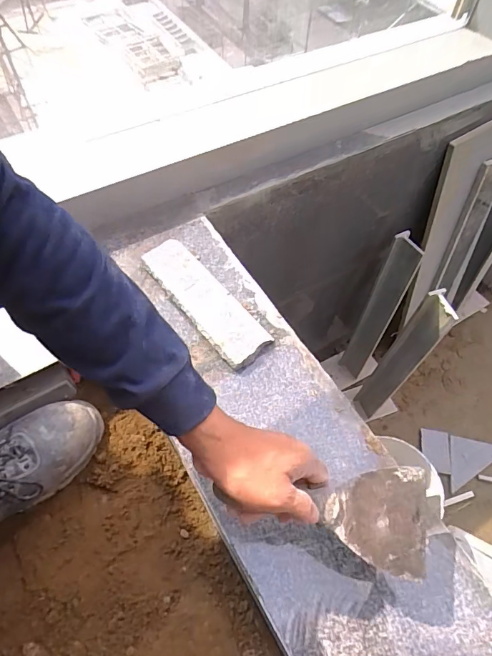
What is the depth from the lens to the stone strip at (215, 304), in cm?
60.2
